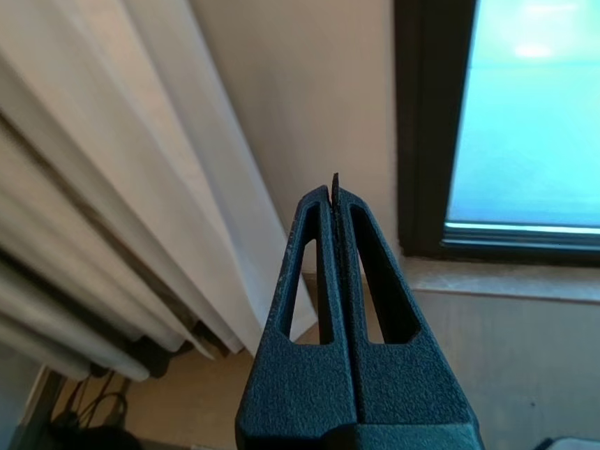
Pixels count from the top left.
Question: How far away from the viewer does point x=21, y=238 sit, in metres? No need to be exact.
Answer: about 0.59 m

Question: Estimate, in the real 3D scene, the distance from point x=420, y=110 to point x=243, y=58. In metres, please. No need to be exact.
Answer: about 0.31 m

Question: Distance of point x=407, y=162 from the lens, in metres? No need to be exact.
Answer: about 0.81 m

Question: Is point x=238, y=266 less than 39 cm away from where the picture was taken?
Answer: no

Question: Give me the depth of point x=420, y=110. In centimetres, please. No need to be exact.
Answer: about 71 cm

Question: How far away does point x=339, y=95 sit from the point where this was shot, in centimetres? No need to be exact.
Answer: about 57 cm

